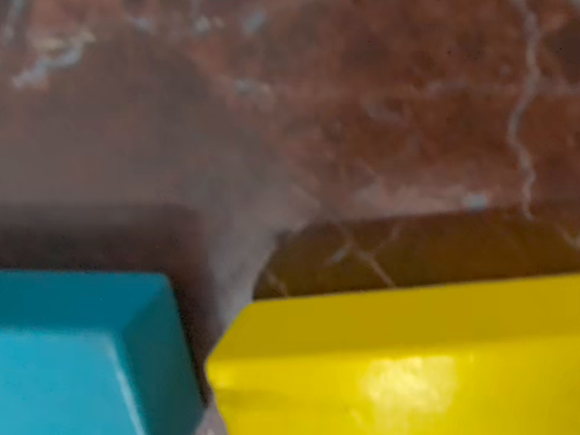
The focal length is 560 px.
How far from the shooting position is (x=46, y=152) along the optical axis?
101mm

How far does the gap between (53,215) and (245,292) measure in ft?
0.108

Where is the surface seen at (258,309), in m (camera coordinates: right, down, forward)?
(-0.004, 0.013, 0.093)

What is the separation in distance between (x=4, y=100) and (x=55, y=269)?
0.092 ft

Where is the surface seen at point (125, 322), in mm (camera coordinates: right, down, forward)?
(-22, 14, 95)

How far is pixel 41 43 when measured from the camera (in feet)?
0.302

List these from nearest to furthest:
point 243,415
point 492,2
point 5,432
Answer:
point 492,2 < point 243,415 < point 5,432

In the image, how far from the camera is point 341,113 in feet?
0.263

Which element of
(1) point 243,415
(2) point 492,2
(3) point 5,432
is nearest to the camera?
(2) point 492,2

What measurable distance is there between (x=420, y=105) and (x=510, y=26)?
16 millimetres

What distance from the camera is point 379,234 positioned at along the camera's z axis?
0.087 metres

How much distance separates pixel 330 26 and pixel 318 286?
40mm

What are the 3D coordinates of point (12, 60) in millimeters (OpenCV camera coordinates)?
(-38, -22, 95)

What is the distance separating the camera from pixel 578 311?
68mm

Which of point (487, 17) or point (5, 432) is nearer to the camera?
point (487, 17)

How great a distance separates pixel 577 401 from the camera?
0.069 metres

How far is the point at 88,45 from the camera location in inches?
3.53

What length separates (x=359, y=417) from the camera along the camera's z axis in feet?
0.267

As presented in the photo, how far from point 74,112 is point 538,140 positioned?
6.9 cm

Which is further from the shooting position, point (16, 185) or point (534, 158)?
point (16, 185)

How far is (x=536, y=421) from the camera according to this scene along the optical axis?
0.072 metres

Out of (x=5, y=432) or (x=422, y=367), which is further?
(x=5, y=432)
